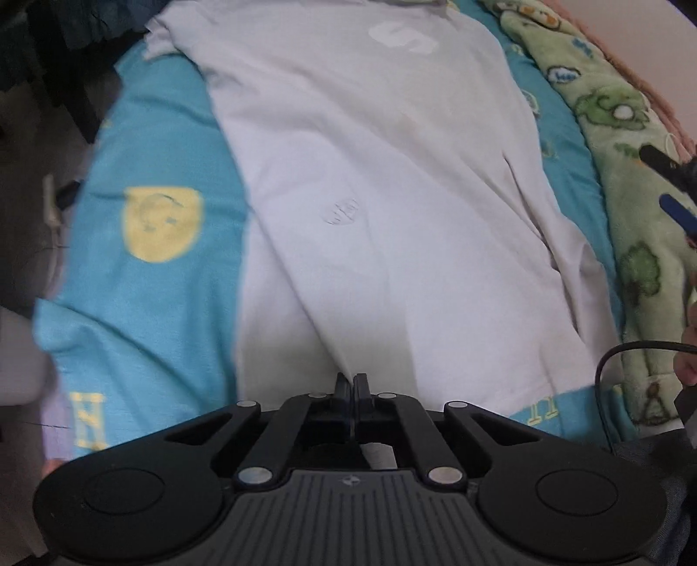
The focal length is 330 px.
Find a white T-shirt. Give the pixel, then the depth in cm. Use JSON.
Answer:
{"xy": [384, 196], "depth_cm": 26.7}

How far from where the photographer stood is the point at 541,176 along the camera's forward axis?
0.329 m

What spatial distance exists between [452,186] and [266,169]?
0.171m

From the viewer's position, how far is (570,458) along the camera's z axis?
5.8cm

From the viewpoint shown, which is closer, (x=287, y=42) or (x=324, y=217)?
(x=324, y=217)

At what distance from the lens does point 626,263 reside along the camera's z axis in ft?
1.094

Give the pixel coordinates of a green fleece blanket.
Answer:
[627, 183]

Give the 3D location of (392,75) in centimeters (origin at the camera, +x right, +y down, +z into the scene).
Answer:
(4.8, -27.5, 31.6)

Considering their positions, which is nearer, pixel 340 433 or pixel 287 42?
pixel 340 433

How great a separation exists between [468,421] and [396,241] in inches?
7.53

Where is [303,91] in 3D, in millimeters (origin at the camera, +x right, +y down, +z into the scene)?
(-50, -221, 280)

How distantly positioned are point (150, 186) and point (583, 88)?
0.750 m

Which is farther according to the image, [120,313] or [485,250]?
[485,250]

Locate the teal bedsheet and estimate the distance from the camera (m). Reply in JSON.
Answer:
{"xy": [144, 305], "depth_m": 0.217}

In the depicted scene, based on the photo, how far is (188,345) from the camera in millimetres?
215

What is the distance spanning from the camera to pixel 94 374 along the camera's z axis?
0.620ft

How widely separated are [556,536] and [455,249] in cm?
25.3

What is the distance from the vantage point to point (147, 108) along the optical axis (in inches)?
10.42

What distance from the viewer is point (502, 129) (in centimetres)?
32.3

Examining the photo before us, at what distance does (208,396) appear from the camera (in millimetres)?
208
